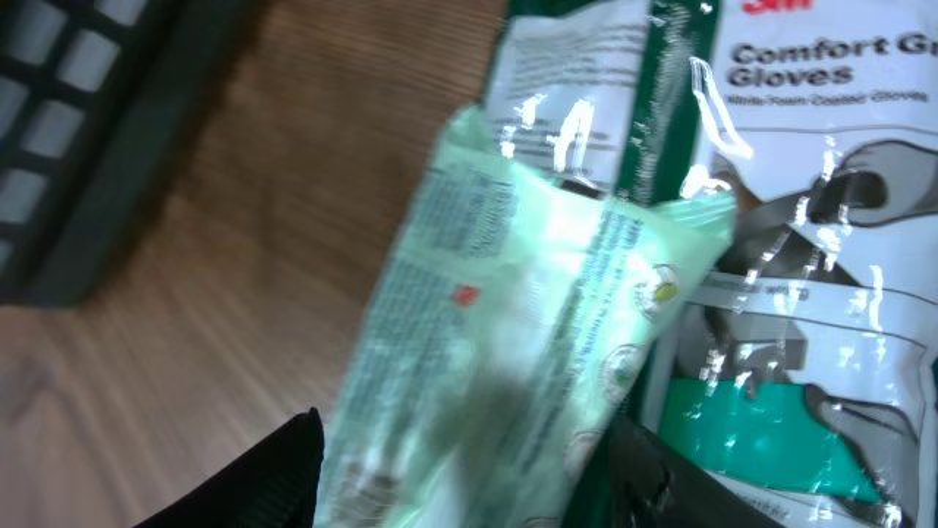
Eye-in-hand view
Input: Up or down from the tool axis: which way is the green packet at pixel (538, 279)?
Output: up
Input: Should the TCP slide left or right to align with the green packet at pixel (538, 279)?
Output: right
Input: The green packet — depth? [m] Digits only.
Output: 0.109
